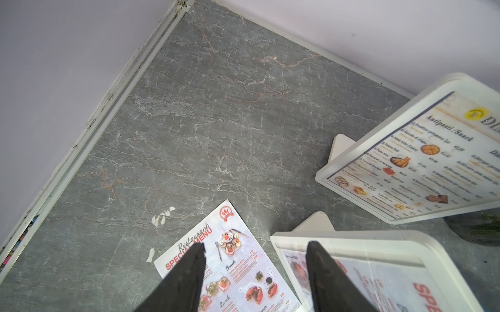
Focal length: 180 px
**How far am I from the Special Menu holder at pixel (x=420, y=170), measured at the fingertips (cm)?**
approx 24.9 cm

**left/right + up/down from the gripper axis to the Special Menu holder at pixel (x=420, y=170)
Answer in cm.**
right by 21.3 cm, then down by 3.0 cm

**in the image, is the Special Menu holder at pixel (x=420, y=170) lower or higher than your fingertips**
higher

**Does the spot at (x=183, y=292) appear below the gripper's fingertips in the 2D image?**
yes

